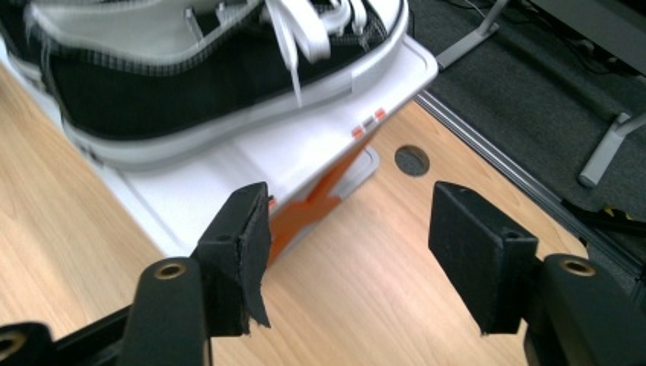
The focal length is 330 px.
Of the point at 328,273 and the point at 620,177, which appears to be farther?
the point at 620,177

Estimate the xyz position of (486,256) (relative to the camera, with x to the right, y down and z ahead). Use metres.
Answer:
(0.037, 0.017, 0.074)

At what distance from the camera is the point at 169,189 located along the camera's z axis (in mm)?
196

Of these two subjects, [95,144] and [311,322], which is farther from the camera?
[311,322]

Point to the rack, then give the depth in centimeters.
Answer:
[305,160], 21.6 centimeters

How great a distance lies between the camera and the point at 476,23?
5.460 ft

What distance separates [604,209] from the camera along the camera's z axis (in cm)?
123.7

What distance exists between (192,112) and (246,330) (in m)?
0.150

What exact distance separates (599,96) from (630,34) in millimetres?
690

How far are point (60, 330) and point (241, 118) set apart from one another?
268mm

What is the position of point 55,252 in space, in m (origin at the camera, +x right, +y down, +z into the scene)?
(-0.262, 0.069, 0.323)

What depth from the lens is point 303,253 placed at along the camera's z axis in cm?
36.3

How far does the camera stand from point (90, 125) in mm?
175

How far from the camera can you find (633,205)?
1297 millimetres

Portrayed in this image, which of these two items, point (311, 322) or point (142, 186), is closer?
point (142, 186)

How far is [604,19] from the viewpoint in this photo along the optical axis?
1016 mm

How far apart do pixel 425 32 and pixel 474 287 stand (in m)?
1.730

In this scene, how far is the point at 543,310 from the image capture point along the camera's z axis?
66 millimetres
